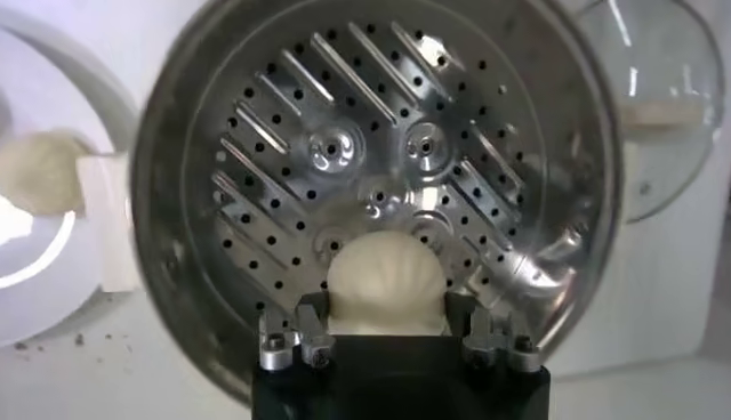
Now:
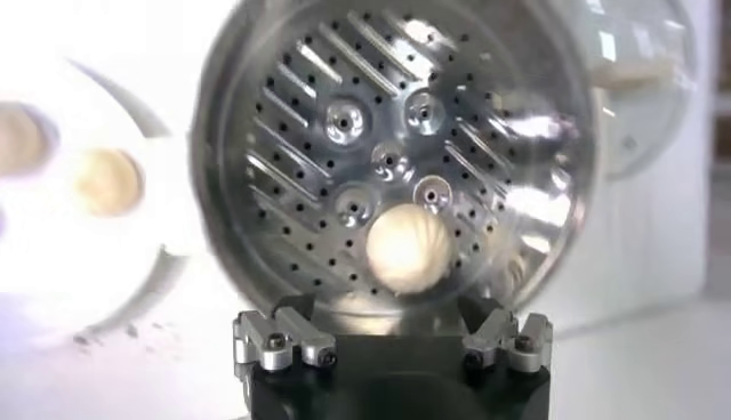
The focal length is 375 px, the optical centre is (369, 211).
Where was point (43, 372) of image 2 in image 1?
out of view
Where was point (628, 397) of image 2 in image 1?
out of view
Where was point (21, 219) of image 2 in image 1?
out of view
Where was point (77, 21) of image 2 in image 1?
out of view
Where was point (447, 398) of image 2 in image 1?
on the gripper
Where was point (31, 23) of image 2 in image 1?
out of view
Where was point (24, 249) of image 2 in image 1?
out of view
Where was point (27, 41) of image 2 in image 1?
out of view
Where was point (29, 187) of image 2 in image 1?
out of view
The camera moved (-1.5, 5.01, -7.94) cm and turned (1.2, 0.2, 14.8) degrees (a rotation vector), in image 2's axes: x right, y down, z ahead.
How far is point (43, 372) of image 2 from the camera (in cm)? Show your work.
Same point in image 1: out of view, so can't triangulate
Depth ≈ 44.7 cm
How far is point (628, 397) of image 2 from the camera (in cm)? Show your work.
Same point in image 1: out of view, so can't triangulate
Depth ≈ 39.6 cm
